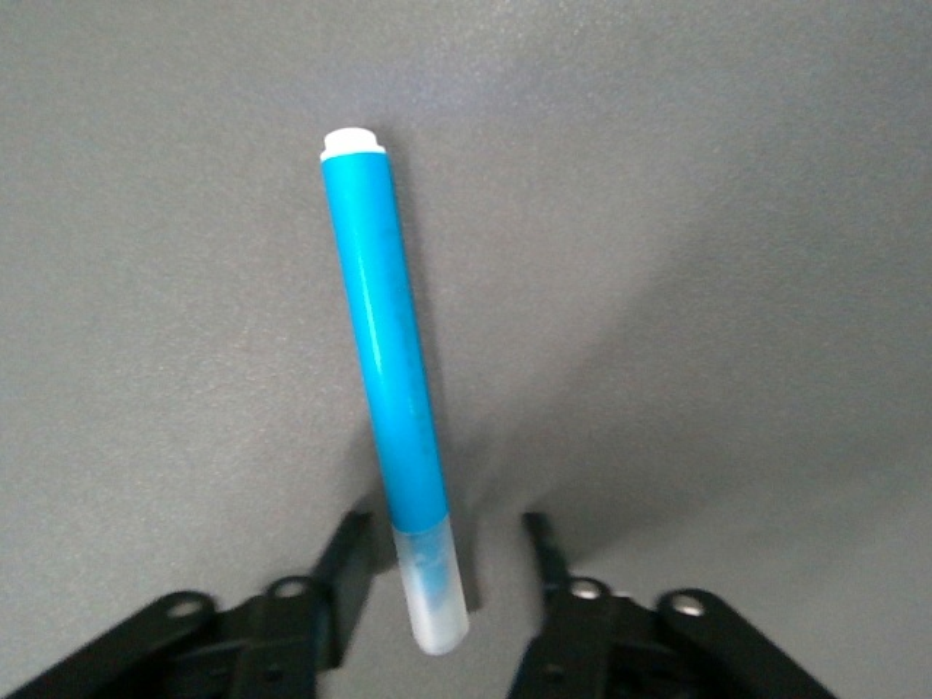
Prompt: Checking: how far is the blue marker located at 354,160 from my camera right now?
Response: About 12.5 centimetres

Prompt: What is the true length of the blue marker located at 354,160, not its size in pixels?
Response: About 13.4 centimetres

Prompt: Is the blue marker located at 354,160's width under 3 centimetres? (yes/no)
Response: Yes

